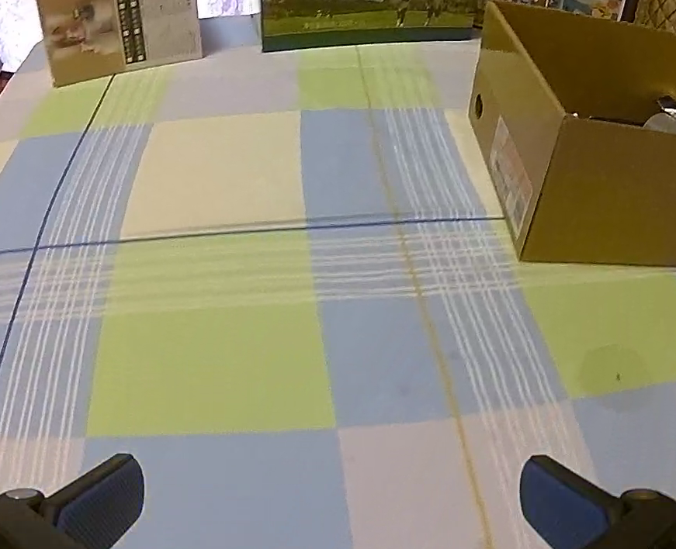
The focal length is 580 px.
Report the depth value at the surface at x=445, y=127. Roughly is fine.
approx. 56 centimeters
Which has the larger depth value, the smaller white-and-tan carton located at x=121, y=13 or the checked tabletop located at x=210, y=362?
the smaller white-and-tan carton
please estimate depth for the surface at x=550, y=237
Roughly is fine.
approx. 41 centimeters
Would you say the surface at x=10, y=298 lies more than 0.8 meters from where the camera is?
no
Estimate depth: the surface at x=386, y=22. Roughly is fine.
approx. 67 centimeters
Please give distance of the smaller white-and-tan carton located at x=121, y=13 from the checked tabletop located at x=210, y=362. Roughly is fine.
approx. 44 centimeters
